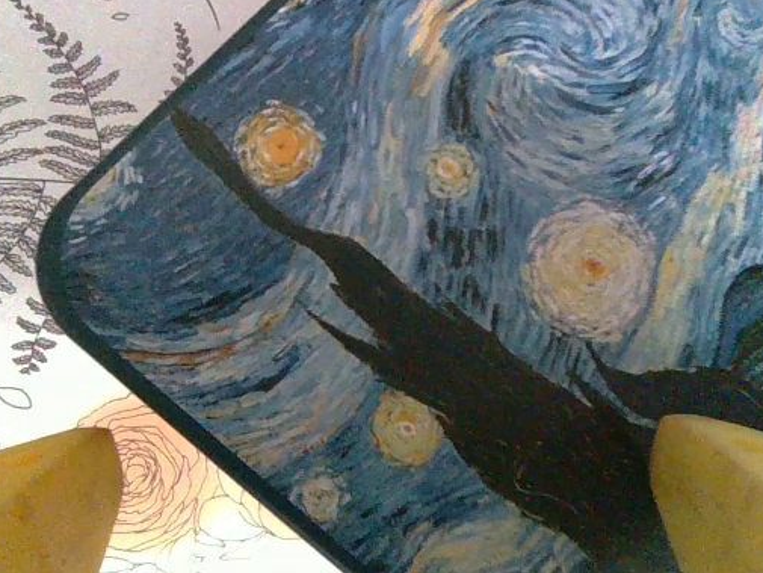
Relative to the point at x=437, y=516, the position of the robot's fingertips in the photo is higher.
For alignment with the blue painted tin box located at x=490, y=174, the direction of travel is right.
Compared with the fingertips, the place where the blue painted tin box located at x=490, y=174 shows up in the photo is higher.
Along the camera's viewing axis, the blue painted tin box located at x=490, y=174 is 95 mm out.
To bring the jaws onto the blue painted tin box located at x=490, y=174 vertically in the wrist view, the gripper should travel 39 mm up.
